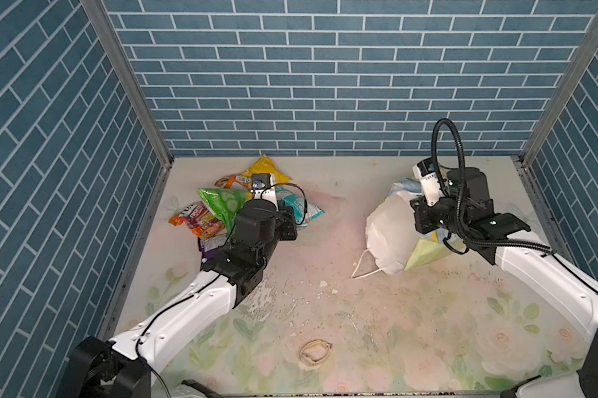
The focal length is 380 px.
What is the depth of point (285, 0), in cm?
89.9
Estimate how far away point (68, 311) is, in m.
0.813
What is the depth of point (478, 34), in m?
0.963
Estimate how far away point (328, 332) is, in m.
0.882
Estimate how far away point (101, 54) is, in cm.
95.9
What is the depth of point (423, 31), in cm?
95.7
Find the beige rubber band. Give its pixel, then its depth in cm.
(303, 357), 82.6 cm
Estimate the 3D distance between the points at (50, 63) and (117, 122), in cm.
25.3
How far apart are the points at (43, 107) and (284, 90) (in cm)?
56.5
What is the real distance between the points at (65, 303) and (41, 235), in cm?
16.1
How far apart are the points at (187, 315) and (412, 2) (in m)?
0.826
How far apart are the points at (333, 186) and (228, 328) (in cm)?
51.2
